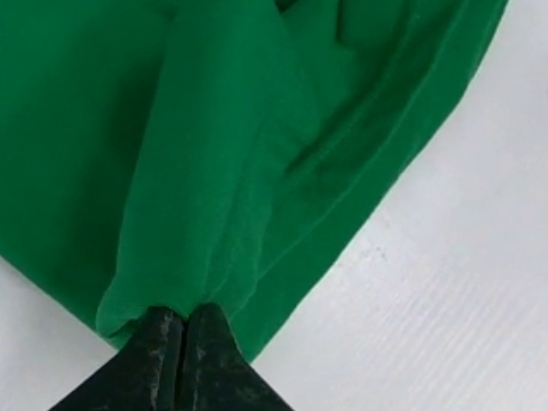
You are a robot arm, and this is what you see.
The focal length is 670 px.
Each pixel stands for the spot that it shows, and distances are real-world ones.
The straight-line distance between the spot at pixel (458, 178) and the spot at pixel (370, 120) is 0.094 m.
Of the two, the spot at pixel (458, 178) and the spot at pixel (213, 131), the one nearest the camera is the spot at pixel (213, 131).
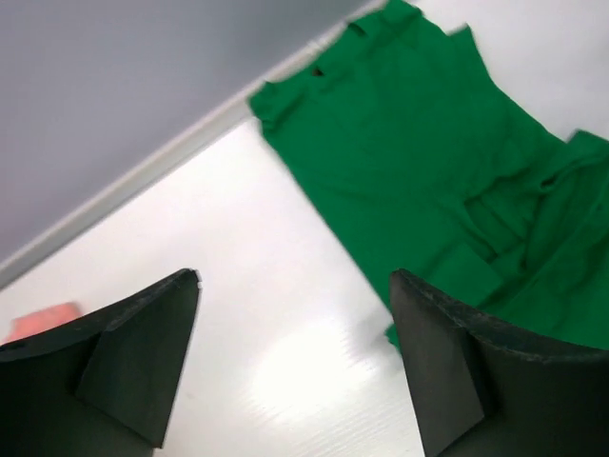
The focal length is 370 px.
The straight-line distance between the spot at pixel (326, 164) and the spot at pixel (427, 234) is 0.126 m.
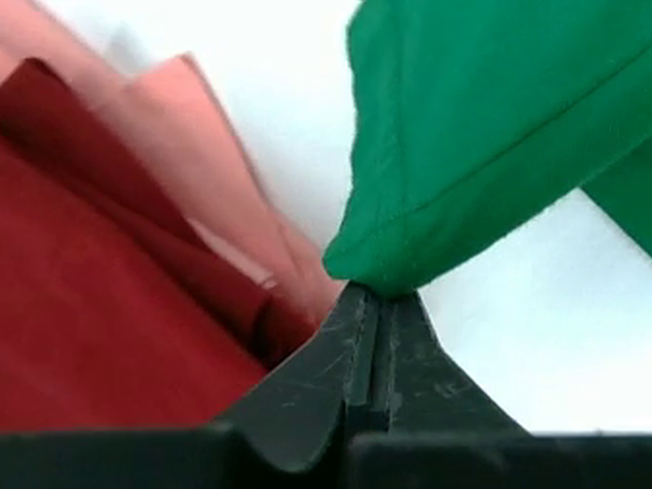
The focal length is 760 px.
The straight-line distance between the spot at pixel (590, 74) and the spot at pixel (251, 420) is 0.108 m.
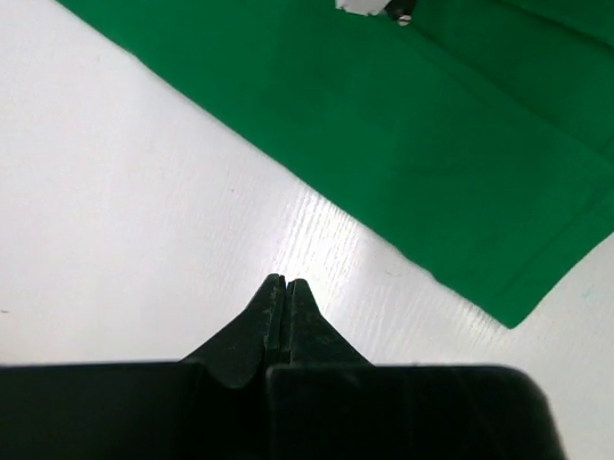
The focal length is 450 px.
The straight-line distance between the spot at pixel (204, 235) and the spot at pixel (191, 159) is 0.052 m.
